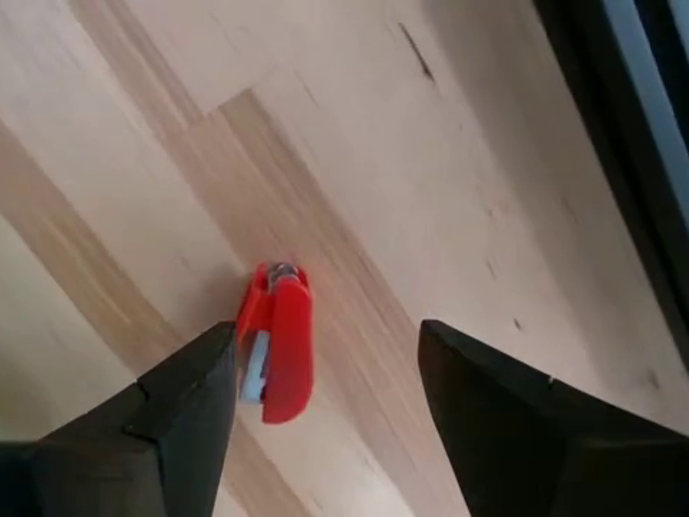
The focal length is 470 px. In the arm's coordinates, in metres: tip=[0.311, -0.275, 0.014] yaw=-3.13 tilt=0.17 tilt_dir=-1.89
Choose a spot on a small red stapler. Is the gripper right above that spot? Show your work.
Small red stapler: at (277, 345)
Where the gripper would land: (324, 313)
Offset right in the picture ≈ -0.013 m
Offset up in the picture ≈ -0.002 m
Picture right, in the arm's axes = (cos(yaw), sin(yaw)) = (cos(-3.13), sin(-3.13)) = (-1.000, -0.012)
Picture up, in the arm's axes = (-sin(yaw), cos(yaw)) = (0.012, -1.000)
Move = offset right × picture right + offset up × picture up = -0.013 × (-1.000, -0.012) + (-0.002) × (0.012, -1.000) = (0.013, 0.002) m
New position = tip + move = (0.311, -0.275) + (0.013, 0.002) = (0.324, -0.273) m
Length of the move = √(0.013² + 0.002²) = 0.013 m
Lined up (within 0.02 m)? 0.013 < 0.02, so yes
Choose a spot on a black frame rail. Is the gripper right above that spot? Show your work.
Black frame rail: at (642, 173)
Where the gripper would land: (324, 313)
Offset right in the picture ≈ 0.078 m
Offset up in the picture ≈ 0.039 m
Picture right, in the arm's axes = (cos(yaw), sin(yaw)) = (cos(-3.13), sin(-3.13)) = (-1.000, -0.012)
Picture up, in the arm's axes = (-sin(yaw), cos(yaw)) = (0.012, -1.000)
Move = offset right × picture right + offset up × picture up = 0.078 × (-1.000, -0.012) + 0.039 × (0.012, -1.000) = (-0.078, -0.040) m
New position = tip + move = (0.311, -0.275) + (-0.078, -0.040) = (0.233, -0.315) m
Length of the move = √((-0.078)² + (-0.040)²) = 0.088 m
Lined up (within 0.02 m)? 0.088 ≥ 0.02, so no
